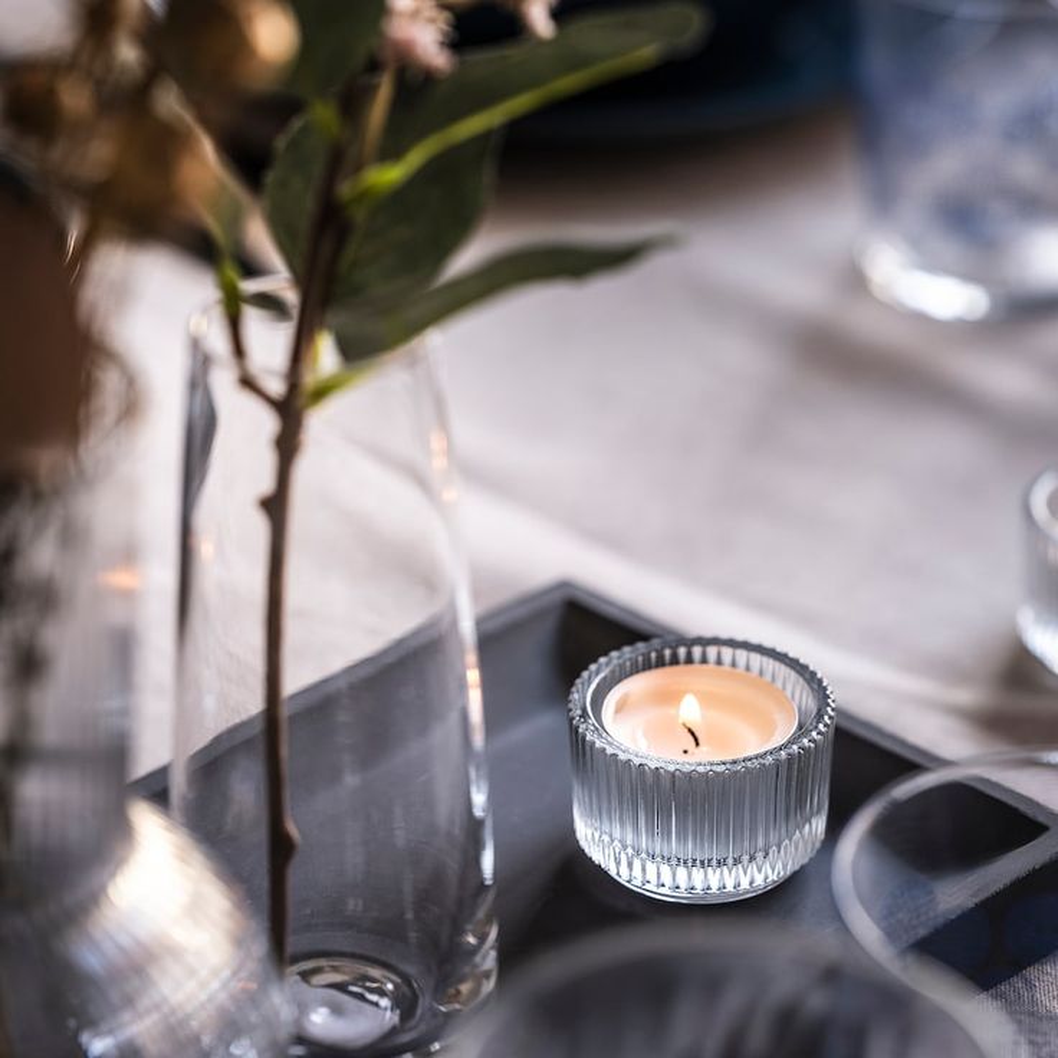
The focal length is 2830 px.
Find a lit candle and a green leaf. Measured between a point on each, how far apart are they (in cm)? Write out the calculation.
Lit candle: pixel (699, 713), depth ~ 58.2 cm
Green leaf: pixel (466, 292), depth ~ 44.6 cm
Difference in the image plane ~ 8.8 cm
Depth difference = 58.2 - 44.6 = 13.6 cm
Distance = sqrt(difference in the image plane**2 + depth difference**2) = sqrt(8.8**2 + 13.6**2) = 16.2 cm
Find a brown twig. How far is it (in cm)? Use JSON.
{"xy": [279, 535], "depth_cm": 45.7}
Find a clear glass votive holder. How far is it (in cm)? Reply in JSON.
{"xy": [699, 797], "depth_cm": 55.6}
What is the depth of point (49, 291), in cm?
39.5
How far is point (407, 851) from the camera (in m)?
0.503
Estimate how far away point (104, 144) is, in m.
0.395
